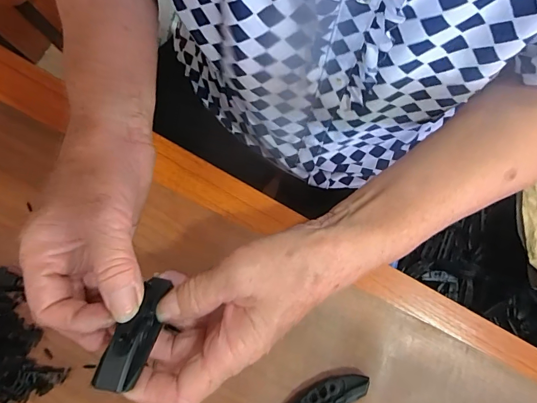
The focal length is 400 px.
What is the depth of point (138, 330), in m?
0.209
